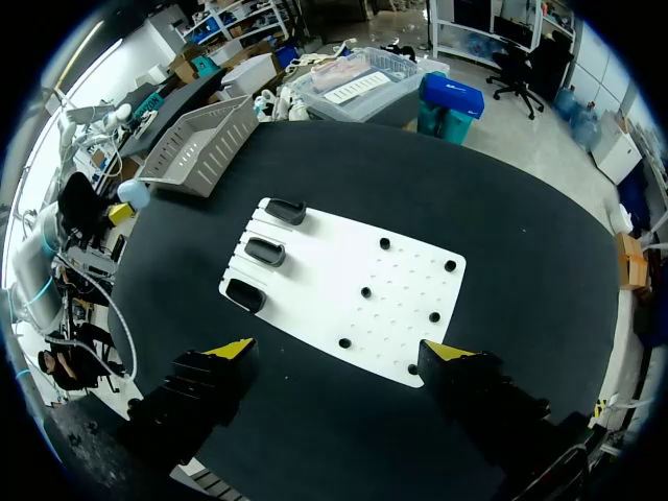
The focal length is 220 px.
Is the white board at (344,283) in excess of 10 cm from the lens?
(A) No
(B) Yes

(B) Yes

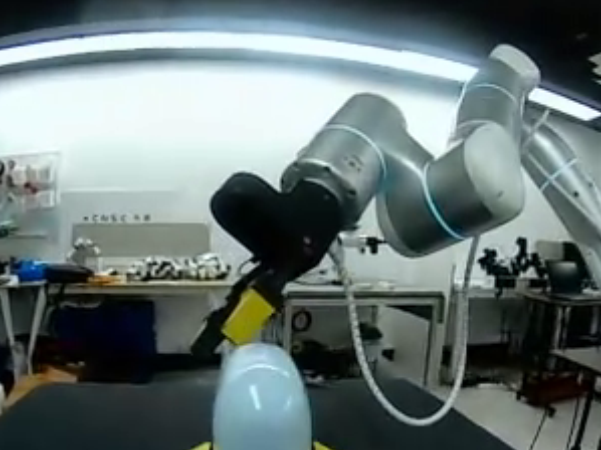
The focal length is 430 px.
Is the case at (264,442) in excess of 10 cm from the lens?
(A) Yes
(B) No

(B) No

